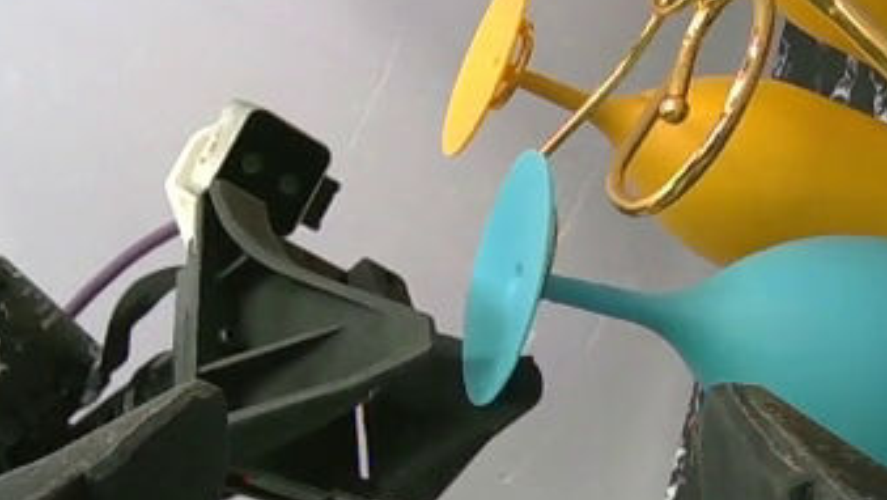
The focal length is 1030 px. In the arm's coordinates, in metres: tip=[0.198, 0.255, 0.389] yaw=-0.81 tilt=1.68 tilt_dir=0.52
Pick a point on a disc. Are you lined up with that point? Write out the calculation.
Disc: at (519, 239)
Going straight down, the gripper lands: right of the image
Offset right in the image ≈ -0.045 m
Offset up in the image ≈ 0.130 m
Image right, in the arm's axes = (cos(yaw), sin(yaw)) = (cos(-0.81), sin(-0.81)) = (0.689, -0.724)
Image up, in the arm's axes = (-sin(yaw), cos(yaw)) = (0.724, 0.689)
Move = offset right × image right + offset up × image up = -0.045 × (0.689, -0.724) + 0.130 × (0.724, 0.689) = (0.063, 0.122) m
New position = tip + move = (0.198, 0.255) + (0.063, 0.122) = (0.261, 0.377) m
Distance to move = √(0.063² + 0.122²) = 0.137 m
Lined up (within 0.02 m)? 0.137 ≥ 0.02, so no
